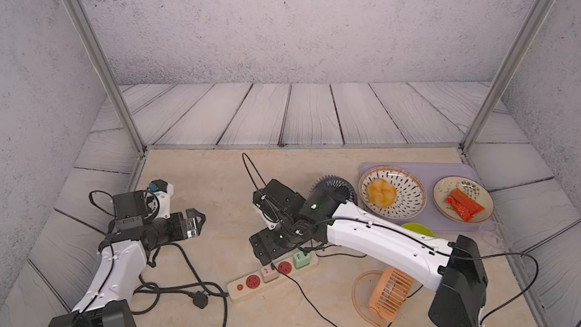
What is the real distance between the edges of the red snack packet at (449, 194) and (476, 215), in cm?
9.4
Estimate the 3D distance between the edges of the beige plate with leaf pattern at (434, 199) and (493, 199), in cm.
17.3
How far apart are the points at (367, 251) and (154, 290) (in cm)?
61.2
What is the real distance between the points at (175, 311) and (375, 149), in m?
0.823
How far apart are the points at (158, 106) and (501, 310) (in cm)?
106.3
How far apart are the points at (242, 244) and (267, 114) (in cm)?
44.3
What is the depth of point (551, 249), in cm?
88.8
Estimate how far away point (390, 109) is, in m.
1.155
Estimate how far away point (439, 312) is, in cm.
49.4
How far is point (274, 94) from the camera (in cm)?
111.0
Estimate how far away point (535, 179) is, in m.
0.942
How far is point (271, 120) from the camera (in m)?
1.190
